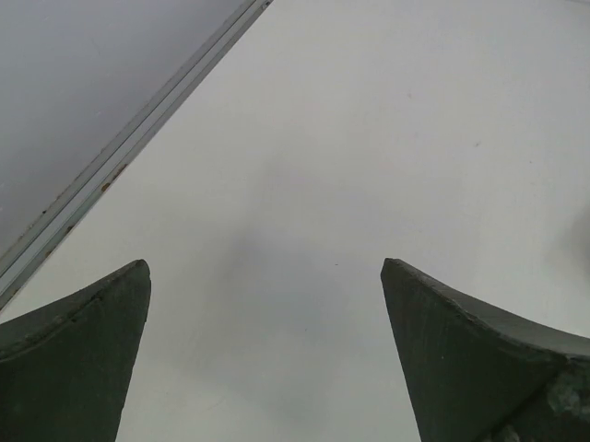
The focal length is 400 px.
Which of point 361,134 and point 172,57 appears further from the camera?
point 172,57

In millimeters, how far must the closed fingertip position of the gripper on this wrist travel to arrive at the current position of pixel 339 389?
103

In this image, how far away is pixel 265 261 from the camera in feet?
0.839

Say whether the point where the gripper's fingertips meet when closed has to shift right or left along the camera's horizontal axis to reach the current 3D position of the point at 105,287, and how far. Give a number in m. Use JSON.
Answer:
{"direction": "left", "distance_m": 0.043}

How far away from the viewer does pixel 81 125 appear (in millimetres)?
330

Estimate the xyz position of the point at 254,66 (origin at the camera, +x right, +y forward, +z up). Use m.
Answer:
(-0.038, 0.371, 0.145)

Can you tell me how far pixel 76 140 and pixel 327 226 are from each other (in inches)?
9.08

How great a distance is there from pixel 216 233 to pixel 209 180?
0.156 ft

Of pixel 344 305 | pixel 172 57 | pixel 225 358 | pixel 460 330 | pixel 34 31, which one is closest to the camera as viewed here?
pixel 460 330

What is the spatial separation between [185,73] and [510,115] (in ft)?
1.012

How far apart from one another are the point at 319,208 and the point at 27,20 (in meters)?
0.238

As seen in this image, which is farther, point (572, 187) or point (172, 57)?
point (172, 57)

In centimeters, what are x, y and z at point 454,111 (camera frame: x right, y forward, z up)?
(13.3, 33.8, 9.1)

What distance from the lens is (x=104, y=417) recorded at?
0.343ft

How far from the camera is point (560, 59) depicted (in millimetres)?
380

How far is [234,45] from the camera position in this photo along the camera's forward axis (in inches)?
15.38

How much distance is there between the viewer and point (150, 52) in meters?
0.380

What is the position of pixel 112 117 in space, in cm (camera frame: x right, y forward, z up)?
(-17.2, 36.0, 9.7)

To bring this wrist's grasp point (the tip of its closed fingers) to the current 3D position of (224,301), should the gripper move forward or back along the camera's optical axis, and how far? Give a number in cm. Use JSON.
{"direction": "forward", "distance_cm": 9.0}

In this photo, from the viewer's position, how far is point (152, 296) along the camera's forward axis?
240 mm

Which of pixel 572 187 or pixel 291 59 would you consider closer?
pixel 572 187

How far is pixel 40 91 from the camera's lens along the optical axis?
0.932 ft

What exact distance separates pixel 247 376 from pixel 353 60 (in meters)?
0.298

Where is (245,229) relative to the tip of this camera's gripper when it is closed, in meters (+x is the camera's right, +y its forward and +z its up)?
(-0.023, 0.120, 0.012)

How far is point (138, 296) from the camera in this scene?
0.132 m

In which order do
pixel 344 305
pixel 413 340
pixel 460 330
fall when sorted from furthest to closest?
pixel 344 305 → pixel 413 340 → pixel 460 330

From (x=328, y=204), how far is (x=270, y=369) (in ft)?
0.392
